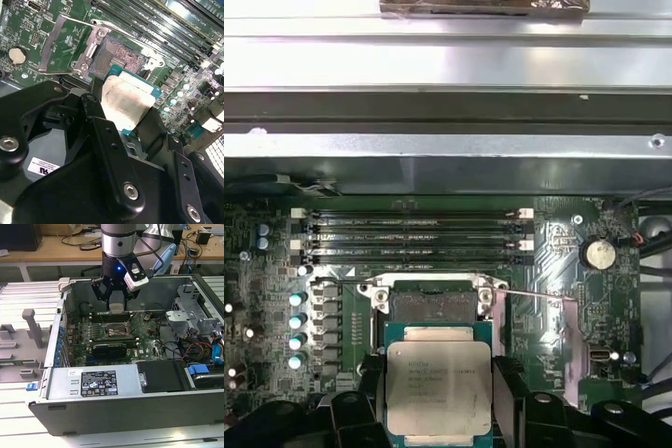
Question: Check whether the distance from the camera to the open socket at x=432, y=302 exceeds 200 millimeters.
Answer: Yes

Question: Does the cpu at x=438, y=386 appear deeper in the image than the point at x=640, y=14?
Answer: No

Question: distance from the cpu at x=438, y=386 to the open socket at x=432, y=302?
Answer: 100 millimeters

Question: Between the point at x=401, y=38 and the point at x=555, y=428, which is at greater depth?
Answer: The point at x=401, y=38

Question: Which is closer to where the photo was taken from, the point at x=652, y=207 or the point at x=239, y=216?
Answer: The point at x=239, y=216

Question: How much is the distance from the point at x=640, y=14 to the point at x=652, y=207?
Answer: 152 millimeters

